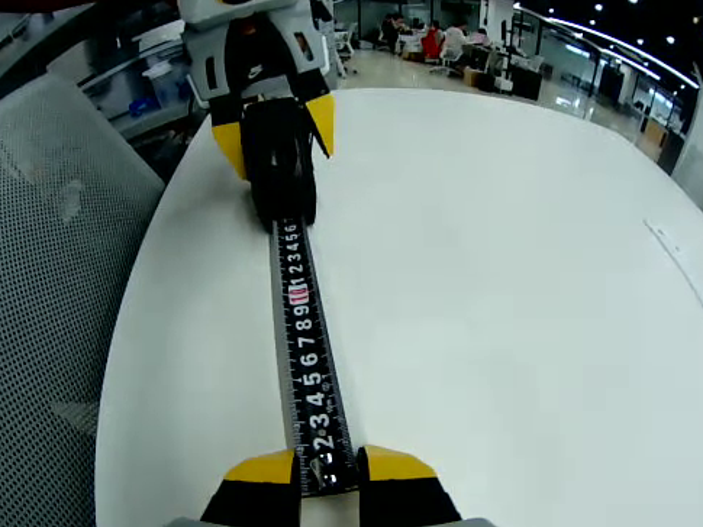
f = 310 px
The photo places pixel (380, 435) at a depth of 4.8 inches.
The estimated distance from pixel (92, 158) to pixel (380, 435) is 12.9 inches.
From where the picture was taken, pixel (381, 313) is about 6.7 inches away.
